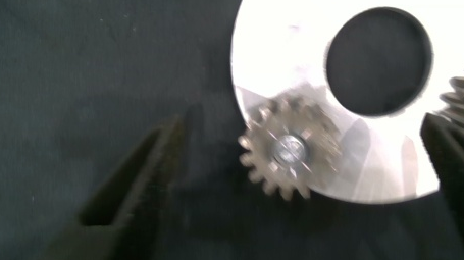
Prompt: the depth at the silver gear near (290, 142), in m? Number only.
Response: 0.147

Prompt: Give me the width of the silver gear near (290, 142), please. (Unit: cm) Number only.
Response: 4.6

